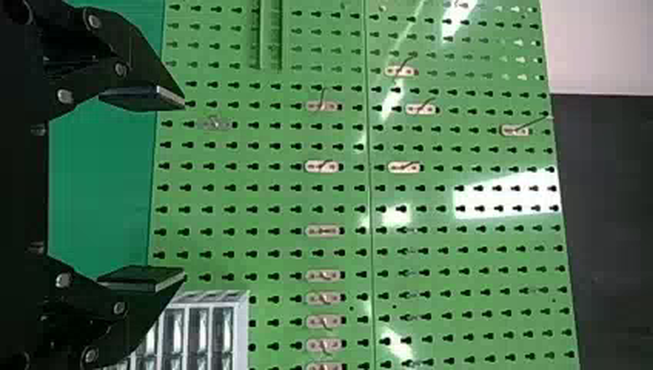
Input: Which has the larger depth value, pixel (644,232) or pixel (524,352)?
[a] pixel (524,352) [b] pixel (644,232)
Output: b
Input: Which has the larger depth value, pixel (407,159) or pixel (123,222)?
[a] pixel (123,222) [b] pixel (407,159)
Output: b
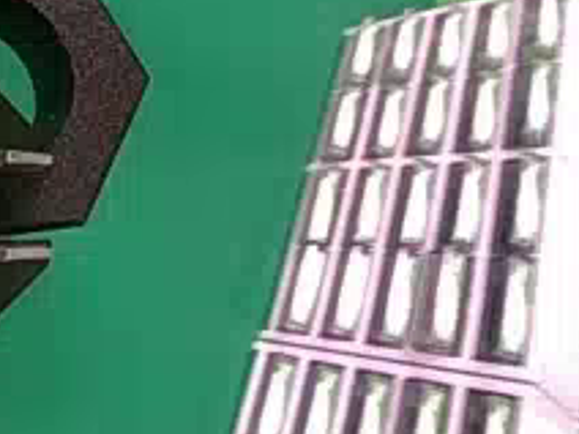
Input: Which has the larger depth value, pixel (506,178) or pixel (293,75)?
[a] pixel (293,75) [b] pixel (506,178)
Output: a
